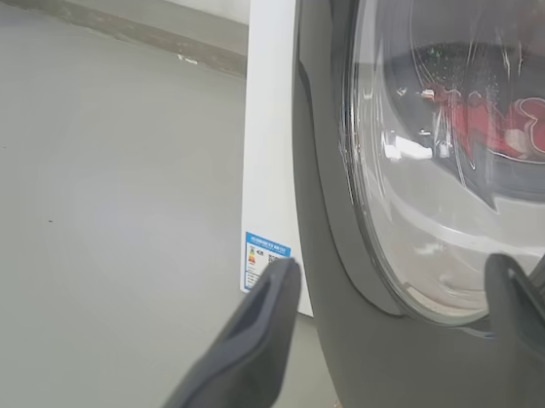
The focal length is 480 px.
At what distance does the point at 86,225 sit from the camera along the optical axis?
91.2cm

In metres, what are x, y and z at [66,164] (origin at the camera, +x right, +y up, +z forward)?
(-0.396, 0.080, 1.053)

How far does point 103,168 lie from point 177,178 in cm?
14.5

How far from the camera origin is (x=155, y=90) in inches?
52.47

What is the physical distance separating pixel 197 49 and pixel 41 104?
411 millimetres

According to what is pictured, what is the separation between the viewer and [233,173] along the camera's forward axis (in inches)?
40.82

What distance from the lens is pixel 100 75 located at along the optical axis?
4.568 feet

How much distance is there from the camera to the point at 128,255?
852 mm

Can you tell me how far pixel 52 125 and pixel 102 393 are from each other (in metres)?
0.719

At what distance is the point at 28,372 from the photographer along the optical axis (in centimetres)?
67.4

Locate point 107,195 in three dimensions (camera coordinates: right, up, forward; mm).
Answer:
(-299, 17, 981)

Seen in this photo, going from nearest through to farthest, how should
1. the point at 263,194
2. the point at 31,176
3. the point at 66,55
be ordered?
the point at 263,194, the point at 31,176, the point at 66,55

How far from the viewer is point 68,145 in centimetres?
111.3

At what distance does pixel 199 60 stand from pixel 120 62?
0.720 ft

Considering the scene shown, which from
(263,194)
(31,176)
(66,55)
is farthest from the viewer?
(66,55)

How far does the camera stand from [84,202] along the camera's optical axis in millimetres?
960

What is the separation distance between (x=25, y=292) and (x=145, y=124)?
52.2 centimetres

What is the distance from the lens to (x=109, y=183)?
1.011 metres

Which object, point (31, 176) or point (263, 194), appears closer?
point (263, 194)

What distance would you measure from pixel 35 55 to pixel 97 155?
58.4cm

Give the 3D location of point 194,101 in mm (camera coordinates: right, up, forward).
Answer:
(-195, 264, 1298)

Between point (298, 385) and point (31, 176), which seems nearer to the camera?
point (298, 385)
